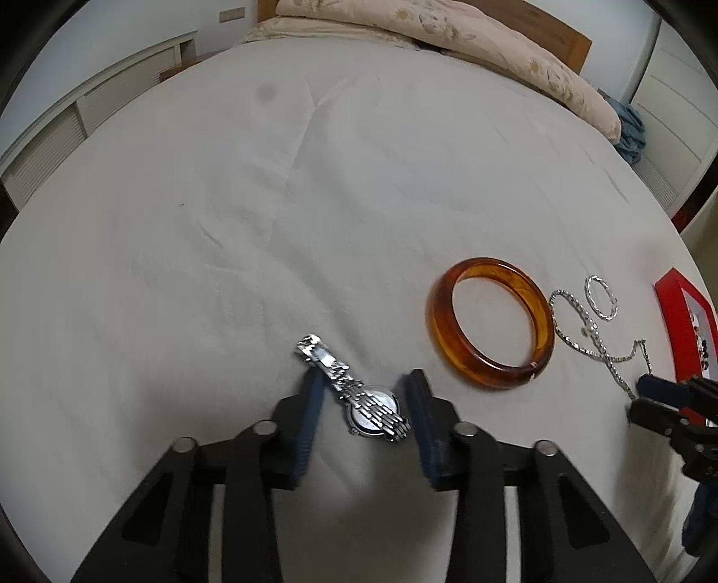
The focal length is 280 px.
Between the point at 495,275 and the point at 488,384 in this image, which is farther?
the point at 495,275

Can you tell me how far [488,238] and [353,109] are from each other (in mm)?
217

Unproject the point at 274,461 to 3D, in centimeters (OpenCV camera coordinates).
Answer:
(-2.6, 4.6, 6.8)

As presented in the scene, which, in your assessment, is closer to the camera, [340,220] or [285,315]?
[285,315]

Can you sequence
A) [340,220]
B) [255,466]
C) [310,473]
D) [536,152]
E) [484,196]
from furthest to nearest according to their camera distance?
1. [536,152]
2. [484,196]
3. [340,220]
4. [310,473]
5. [255,466]

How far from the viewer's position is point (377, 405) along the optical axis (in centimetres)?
10.8

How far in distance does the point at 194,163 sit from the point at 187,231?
91 millimetres

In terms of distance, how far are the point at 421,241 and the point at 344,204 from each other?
5.4 cm

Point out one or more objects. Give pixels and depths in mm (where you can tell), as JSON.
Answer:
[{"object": "folded quilt", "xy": [448, 35]}, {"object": "red-framed tray", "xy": [673, 323]}, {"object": "white bed sheet", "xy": [269, 224], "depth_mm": 152}]

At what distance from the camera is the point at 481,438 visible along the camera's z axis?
7.2 cm

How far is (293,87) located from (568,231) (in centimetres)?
38.4

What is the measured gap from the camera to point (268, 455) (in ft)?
0.229

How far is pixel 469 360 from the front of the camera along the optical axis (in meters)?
0.117

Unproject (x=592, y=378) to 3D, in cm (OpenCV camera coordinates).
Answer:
(14.5, 4.8, 12.7)

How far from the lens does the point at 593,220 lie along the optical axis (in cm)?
22.3

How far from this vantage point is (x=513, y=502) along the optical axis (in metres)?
0.091

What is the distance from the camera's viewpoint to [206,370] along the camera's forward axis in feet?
0.349

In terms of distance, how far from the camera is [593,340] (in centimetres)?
14.1
